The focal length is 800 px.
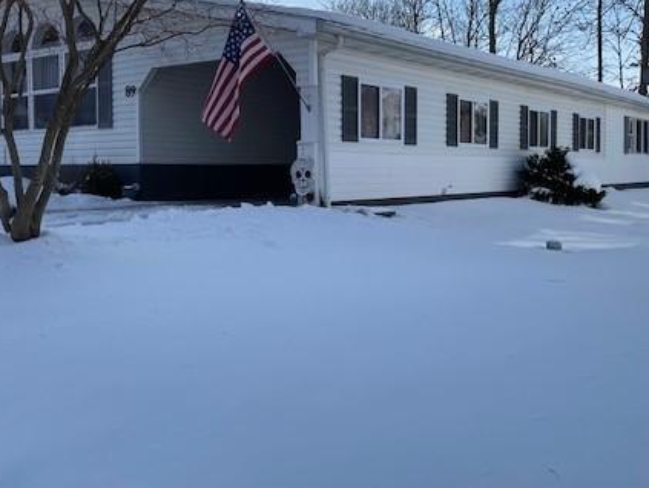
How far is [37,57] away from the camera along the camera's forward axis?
14888 mm

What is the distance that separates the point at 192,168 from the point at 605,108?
12.1 m

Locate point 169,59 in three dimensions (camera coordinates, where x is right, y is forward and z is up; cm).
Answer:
(-253, 1301, 302)

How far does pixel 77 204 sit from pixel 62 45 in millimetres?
3513

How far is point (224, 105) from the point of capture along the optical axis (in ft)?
35.1

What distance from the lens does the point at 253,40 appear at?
34.9ft

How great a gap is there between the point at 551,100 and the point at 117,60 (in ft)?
32.6

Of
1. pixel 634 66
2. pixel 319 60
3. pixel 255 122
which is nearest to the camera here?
pixel 319 60

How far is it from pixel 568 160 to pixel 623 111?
24.1 feet

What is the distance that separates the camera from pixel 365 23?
1198 centimetres

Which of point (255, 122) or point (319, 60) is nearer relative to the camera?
point (319, 60)

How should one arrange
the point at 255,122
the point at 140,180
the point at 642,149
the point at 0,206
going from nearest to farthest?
the point at 0,206 < the point at 140,180 < the point at 255,122 < the point at 642,149

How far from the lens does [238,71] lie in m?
10.6

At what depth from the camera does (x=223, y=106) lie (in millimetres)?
10696

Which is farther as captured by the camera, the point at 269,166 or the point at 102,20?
the point at 269,166

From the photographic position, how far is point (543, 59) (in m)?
31.1

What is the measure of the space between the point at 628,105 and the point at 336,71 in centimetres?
1364

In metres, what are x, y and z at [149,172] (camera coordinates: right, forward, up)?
(-3.00, 13.77, 1.23)

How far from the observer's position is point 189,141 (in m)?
14.6

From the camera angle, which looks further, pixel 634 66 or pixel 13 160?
pixel 634 66

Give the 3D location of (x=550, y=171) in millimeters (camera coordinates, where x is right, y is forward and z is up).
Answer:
(4676, 16293, 1509)

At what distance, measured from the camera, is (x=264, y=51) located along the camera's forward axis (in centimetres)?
1074

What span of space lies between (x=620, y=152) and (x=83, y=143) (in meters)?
15.2
